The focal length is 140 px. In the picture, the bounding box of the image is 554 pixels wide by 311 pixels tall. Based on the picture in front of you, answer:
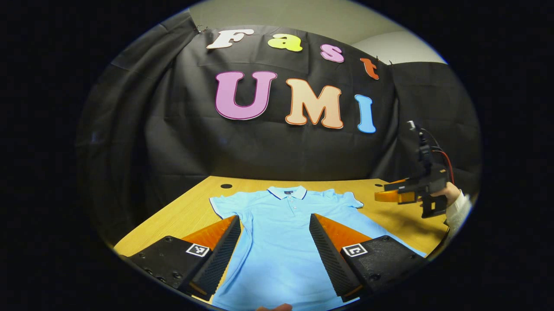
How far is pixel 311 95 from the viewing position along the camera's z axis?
64.2 cm

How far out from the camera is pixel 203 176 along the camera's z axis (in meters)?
0.649

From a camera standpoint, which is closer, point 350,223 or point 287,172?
point 350,223

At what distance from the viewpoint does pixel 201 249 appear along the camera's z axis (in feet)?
0.206

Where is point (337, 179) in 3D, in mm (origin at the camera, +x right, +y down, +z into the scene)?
(355, 139, 740)

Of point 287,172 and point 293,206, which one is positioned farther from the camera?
point 287,172

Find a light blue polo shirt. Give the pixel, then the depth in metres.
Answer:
(281, 225), 0.318 metres

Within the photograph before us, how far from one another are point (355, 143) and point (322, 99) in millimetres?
345

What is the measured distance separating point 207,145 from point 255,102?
1.117ft

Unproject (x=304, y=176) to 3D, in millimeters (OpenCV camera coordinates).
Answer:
(147, 105, 715)

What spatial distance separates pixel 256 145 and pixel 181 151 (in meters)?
0.400

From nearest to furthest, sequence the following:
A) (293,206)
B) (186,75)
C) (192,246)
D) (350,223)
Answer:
(192,246) → (350,223) → (293,206) → (186,75)

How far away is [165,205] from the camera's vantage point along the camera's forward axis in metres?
0.574

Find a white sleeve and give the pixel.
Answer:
(459, 207)

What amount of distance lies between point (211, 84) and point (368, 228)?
3.108ft

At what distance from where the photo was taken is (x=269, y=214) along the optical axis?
374 mm

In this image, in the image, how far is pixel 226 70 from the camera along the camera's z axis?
572 mm

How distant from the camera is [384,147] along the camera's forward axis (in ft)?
2.404

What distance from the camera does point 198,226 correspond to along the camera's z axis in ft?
0.889

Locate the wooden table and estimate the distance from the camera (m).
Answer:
[191, 207], 0.350 m
